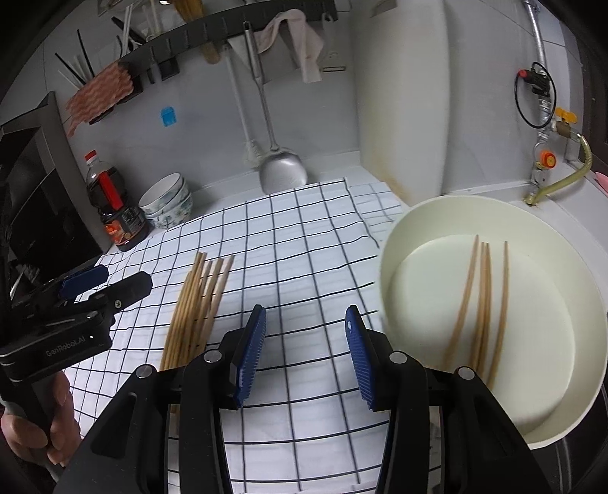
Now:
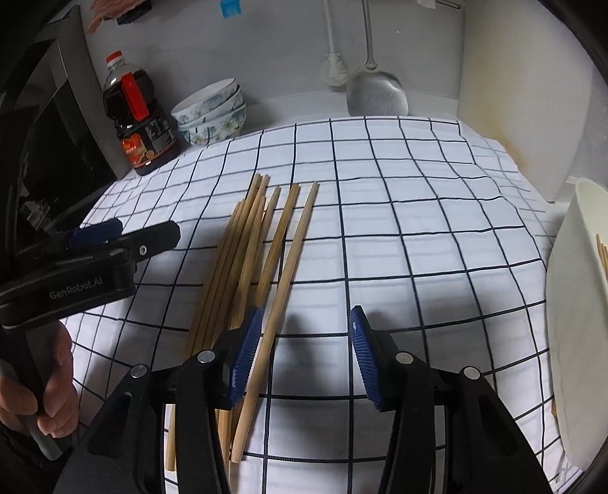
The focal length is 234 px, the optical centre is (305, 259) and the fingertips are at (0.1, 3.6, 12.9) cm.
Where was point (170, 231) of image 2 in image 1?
[141, 285]
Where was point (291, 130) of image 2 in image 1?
[221, 214]
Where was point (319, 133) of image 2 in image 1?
[238, 214]
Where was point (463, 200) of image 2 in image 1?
[328, 248]
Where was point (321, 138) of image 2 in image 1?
[240, 219]
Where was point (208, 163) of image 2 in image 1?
[169, 244]
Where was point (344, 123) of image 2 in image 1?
[255, 203]
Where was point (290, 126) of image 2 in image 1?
[220, 211]
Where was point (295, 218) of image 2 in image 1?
[218, 280]
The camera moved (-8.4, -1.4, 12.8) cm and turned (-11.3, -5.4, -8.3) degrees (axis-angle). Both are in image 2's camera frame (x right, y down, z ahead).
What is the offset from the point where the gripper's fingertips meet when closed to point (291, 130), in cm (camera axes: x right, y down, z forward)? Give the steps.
Match in image 1: (221, 214)
Lens distortion: too large to triangulate
Estimated depth ~ 27.9 cm
Right of the camera ~ -1.8 cm
Down from the camera ~ -17.2 cm
From the fingertips = (right, down, depth) - fingertips = (-1.8, -17.2, 27.9) - (0.1, 3.6, 12.9) = (-1.9, -20.8, 15.0) cm
If I closed now, would that point be between the fingertips? no
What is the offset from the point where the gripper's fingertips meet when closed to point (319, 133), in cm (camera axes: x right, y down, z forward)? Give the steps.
Match in image 1: (238, 214)
Lens distortion: too large to triangulate
Estimated depth ~ 27.1 cm
Right of the camera ~ 1.9 cm
Down from the camera ~ -16.3 cm
From the fingertips = (right, down, depth) - fingertips = (1.9, -16.3, 27.1) - (0.1, 3.6, 12.9) = (1.8, -19.9, 14.2) cm
If I closed now, would that point be between the fingertips? no
